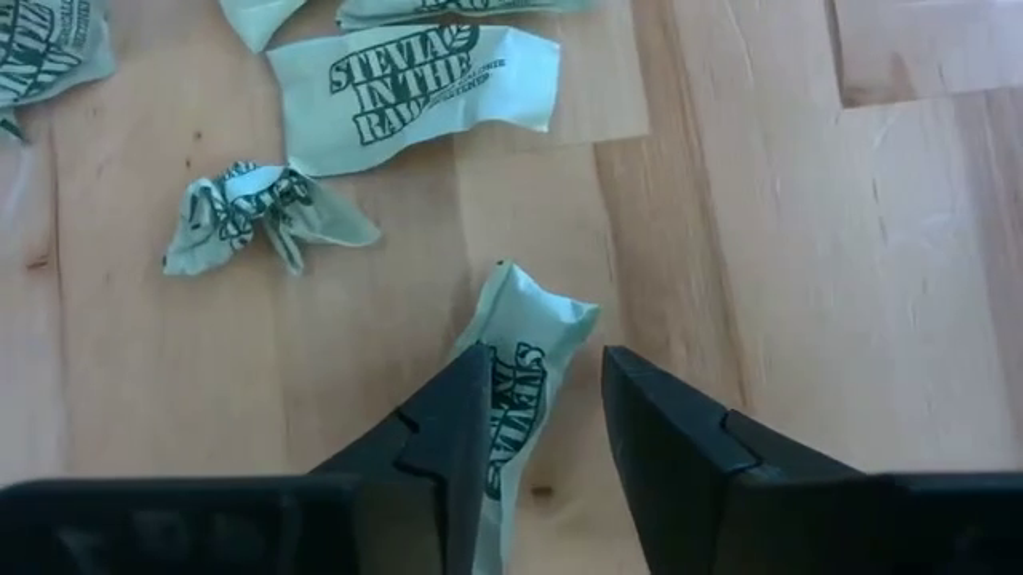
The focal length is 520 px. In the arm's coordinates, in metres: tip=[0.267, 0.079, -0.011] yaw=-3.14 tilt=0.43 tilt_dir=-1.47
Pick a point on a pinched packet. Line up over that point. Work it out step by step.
Pinched packet: pixel (55, 31)
Spot straight below the gripper: (558, 372)
Error right in the image ≈ -0.104 m
Error up in the image ≈ 0.069 m
Image right, in the arm's axes = (cos(yaw), sin(yaw)) = (cos(-3.14), sin(-3.14)) = (-1.000, -0.002)
Image up, in the arm's axes = (-sin(yaw), cos(yaw)) = (0.002, -1.000)
Move = error right · image right + error up · image up = -0.104 · (-1.000, -0.002) + 0.069 · (0.002, -1.000) = (0.104, -0.069) m
Target = tip + move = (0.267, 0.079) + (0.104, -0.069) = (0.371, 0.010) m
Distance to move = √(0.104² + (-0.069)²) = 0.125 m
Lined up before moving (within 0.02 m)? 0.125 ≥ 0.02, so no
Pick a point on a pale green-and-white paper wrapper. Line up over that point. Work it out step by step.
Pale green-and-white paper wrapper: pixel (389, 87)
Spot straight below the gripper: (558, 372)
Error right in the image ≈ -0.036 m
Error up in the image ≈ 0.059 m
Image right, in the arm's axes = (cos(yaw), sin(yaw)) = (cos(-3.14), sin(-3.14)) = (-1.000, -0.002)
Image up, in the arm's axes = (-sin(yaw), cos(yaw)) = (0.002, -1.000)
Move = error right · image right + error up · image up = -0.036 · (-1.000, -0.002) + 0.059 · (0.002, -1.000) = (0.036, -0.059) m
Target = tip + move = (0.267, 0.079) + (0.036, -0.059) = (0.303, 0.020) m
Distance to move = √(0.036² + (-0.059)²) = 0.069 m
Lined up before moving (within 0.02 m)? 0.069 ≥ 0.02, so no
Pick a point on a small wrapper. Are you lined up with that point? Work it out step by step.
Small wrapper: pixel (272, 194)
Spot straight below the gripper: (558, 372)
Error right in the image ≈ -0.057 m
Error up in the image ≈ 0.035 m
Image right, in the arm's axes = (cos(yaw), sin(yaw)) = (cos(-3.14), sin(-3.14)) = (-1.000, -0.002)
Image up, in the arm's axes = (-sin(yaw), cos(yaw)) = (0.002, -1.000)
Move = error right · image right + error up · image up = -0.057 · (-1.000, -0.002) + 0.035 · (0.002, -1.000) = (0.057, -0.035) m
Target = tip + move = (0.267, 0.079) + (0.057, -0.035) = (0.324, 0.044) m
Distance to move = √(0.057² + (-0.035)²) = 0.067 m
Lined up (within 0.02 m)? 0.067 ≥ 0.02, so no
